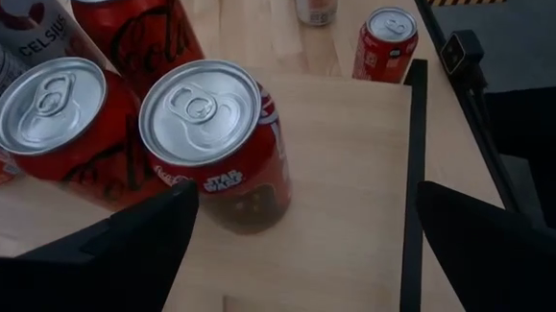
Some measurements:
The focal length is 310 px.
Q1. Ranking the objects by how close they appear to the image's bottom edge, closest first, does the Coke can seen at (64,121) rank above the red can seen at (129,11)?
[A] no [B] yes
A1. B

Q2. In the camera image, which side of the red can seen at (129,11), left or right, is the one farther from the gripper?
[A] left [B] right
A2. A

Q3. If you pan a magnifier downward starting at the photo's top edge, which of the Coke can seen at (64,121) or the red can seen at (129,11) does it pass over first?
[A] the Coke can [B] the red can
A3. B

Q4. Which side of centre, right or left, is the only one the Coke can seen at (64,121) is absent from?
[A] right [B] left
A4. A

